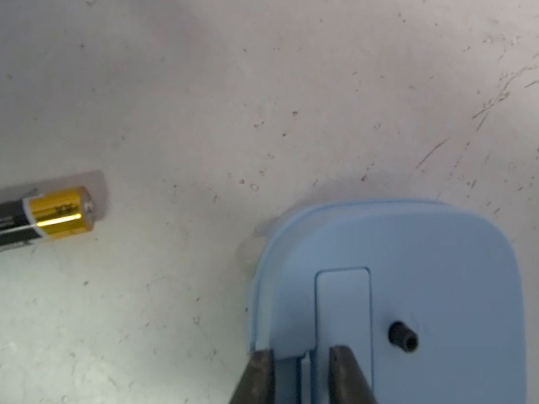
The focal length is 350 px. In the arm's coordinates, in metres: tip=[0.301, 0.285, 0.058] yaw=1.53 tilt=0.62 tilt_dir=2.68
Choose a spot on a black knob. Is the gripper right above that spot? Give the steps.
Black knob: at (401, 334)
Spot straight below the gripper: (300, 365)
Gap right in the image ≈ 0.029 m
Gap up in the image ≈ 0.007 m
Image right, in the arm's axes = (cos(yaw), sin(yaw)) = (cos(1.53), sin(1.53)) = (0.041, 0.999)
Image up, in the arm's axes = (-sin(yaw), cos(yaw)) = (-0.999, 0.041)
Move = gap right × image right + gap up × image up = 0.029 × (0.041, 0.999) + 0.007 × (-0.999, 0.041) = (-0.006, 0.029) m
New position = tip + move = (0.301, 0.285) + (-0.006, 0.029) = (0.295, 0.314) m
Length of the move = √((-0.006)² + 0.029²) = 0.030 m
Lined up (within 0.02 m)? 0.030 ≥ 0.02, so no
